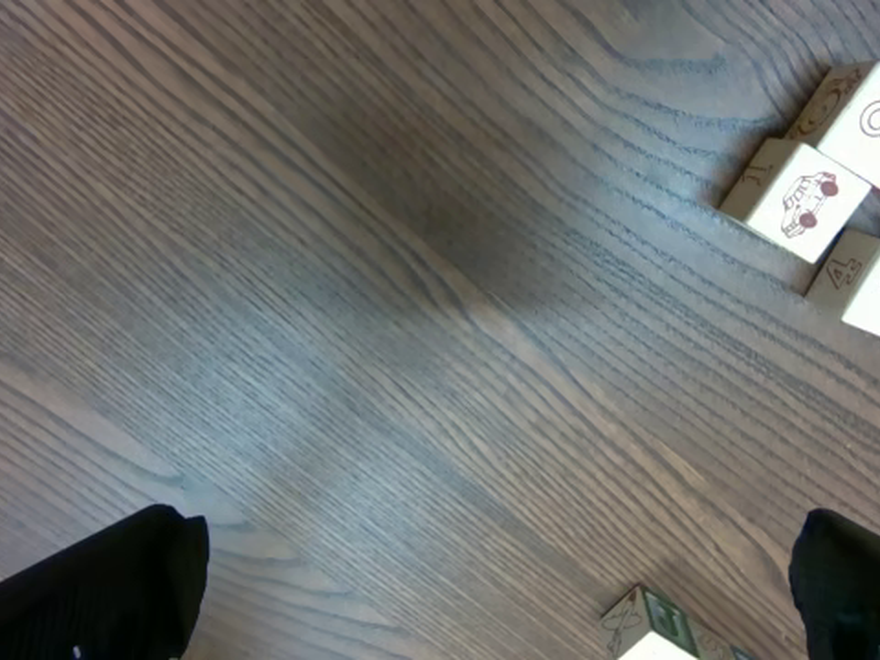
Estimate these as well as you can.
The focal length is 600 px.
Suppose the gripper grabbed at its current spot and missed the numbered cube at x=873, y=116; from the camera's view, was the miss to the right or left of the numbered cube at x=873, y=116? Left.
Gripper shoves the numbered cube at x=873, y=116 sideways, camera view: which way does it go, left or right? Right.
